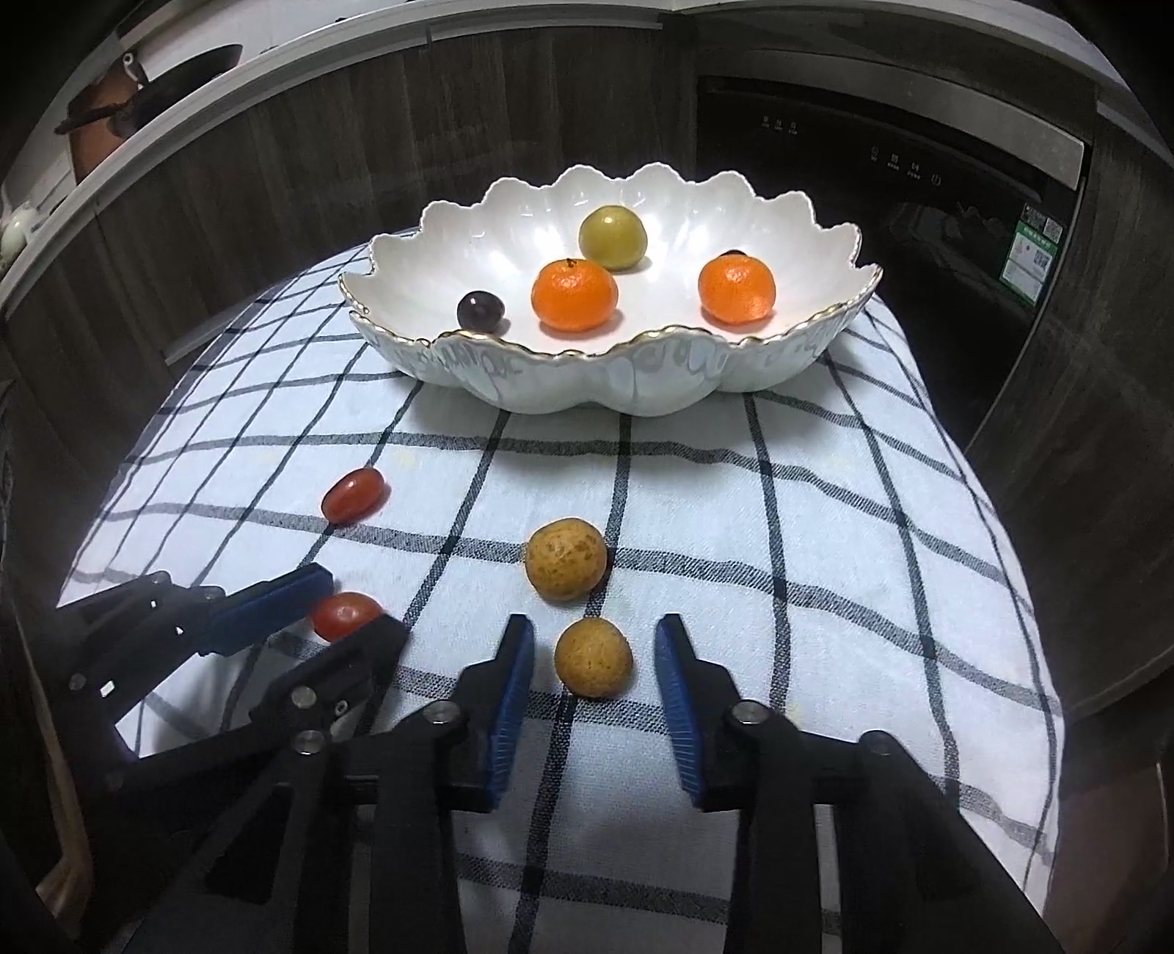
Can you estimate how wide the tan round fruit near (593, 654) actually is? Roughly 2.2 cm.
